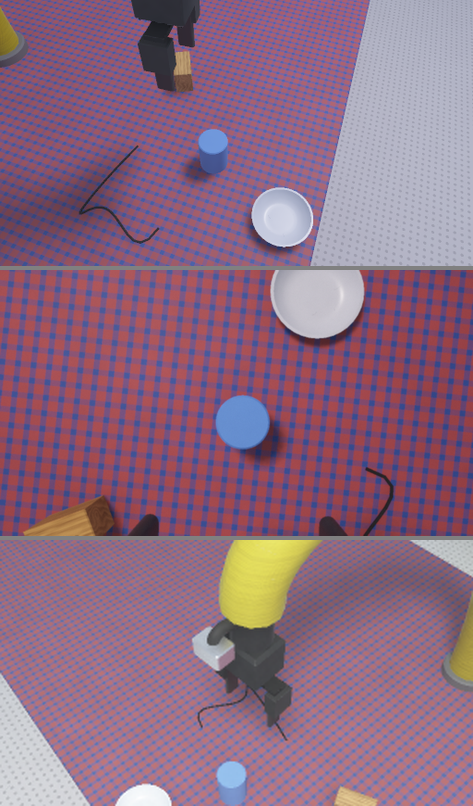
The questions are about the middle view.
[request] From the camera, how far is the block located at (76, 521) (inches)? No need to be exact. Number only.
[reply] 12
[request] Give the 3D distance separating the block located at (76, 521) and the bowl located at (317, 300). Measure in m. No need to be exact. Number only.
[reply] 0.31
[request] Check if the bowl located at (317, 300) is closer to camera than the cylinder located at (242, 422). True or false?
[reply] false
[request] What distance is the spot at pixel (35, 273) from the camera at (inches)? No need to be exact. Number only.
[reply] 14
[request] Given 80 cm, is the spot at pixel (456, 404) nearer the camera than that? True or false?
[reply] true
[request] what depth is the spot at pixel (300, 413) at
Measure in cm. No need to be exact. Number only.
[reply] 36
